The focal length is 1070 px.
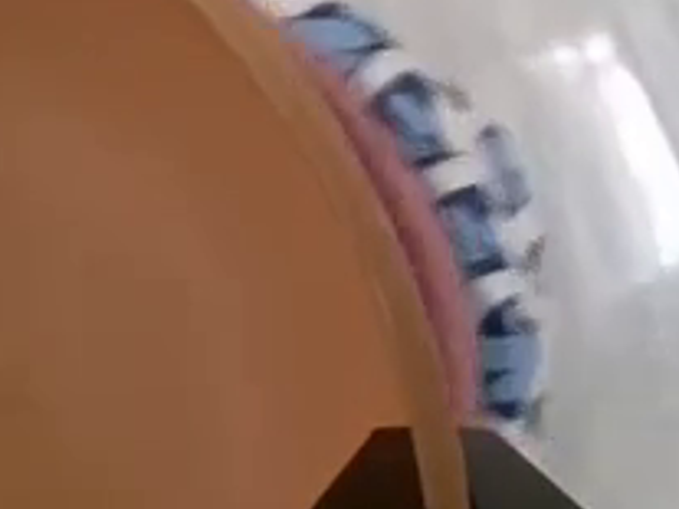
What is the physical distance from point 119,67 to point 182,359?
0.033 m

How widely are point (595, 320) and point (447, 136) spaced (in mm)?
74

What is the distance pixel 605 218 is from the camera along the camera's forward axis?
27.7 centimetres

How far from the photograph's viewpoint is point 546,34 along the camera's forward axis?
284mm

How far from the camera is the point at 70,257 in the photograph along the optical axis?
4.80 inches

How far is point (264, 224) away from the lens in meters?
0.109

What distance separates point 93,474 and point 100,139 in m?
0.040

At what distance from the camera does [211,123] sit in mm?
108

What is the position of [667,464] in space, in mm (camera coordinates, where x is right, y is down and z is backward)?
(82, 53, -268)

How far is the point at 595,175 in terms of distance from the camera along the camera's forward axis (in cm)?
27.8

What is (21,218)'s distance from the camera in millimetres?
123

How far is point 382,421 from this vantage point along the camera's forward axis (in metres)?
0.110

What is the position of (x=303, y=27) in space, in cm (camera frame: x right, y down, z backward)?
(-0.8, -5.0, -23.7)

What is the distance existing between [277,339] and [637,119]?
0.190 metres

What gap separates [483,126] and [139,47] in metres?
0.143

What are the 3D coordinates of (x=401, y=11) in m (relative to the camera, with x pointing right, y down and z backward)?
(0.016, -0.066, -0.292)

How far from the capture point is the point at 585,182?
278 mm
